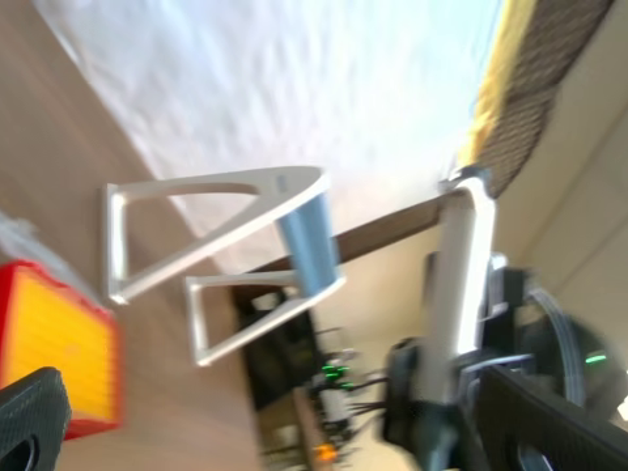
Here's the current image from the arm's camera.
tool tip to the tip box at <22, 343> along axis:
4.2 inches
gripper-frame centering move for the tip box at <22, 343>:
Left by 5.6 inches, down by 3.4 inches
